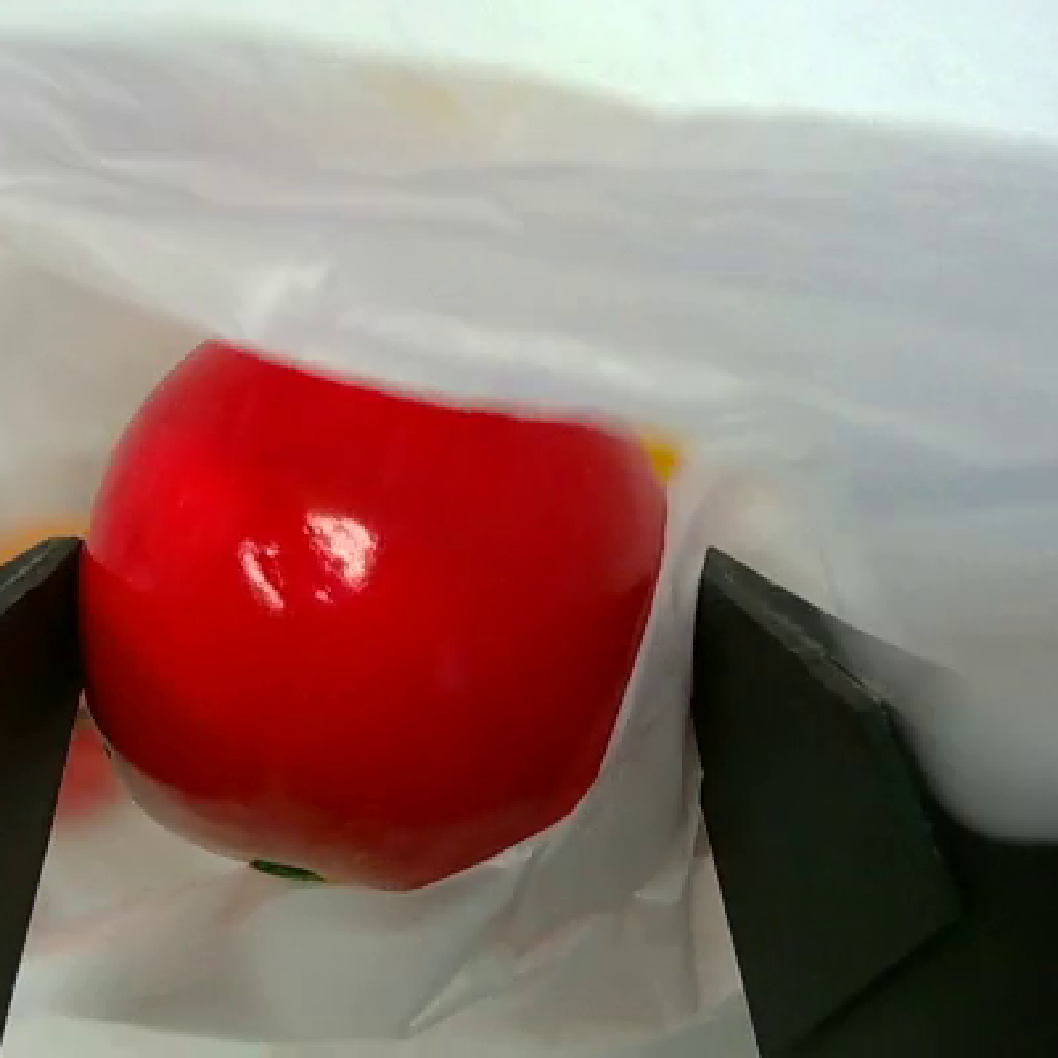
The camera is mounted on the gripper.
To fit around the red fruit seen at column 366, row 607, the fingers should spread 0.067 metres.
